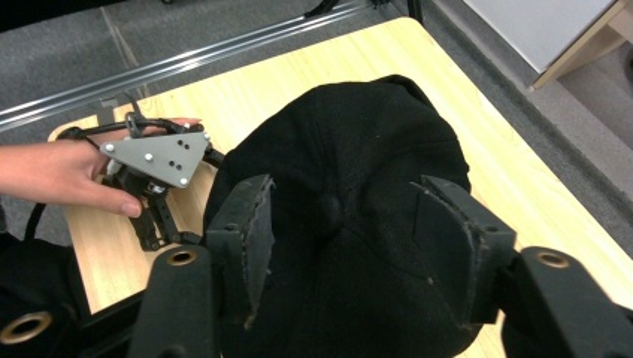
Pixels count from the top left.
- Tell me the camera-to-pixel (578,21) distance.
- around 113.0 centimeters
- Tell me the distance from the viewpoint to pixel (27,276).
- around 37.5 centimeters
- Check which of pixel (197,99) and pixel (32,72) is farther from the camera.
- pixel (32,72)
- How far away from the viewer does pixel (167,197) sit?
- around 39.2 centimeters
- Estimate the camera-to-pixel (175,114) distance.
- around 44.7 centimeters
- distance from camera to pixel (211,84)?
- around 47.4 centimeters
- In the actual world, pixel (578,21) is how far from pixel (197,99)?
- around 135.0 centimeters
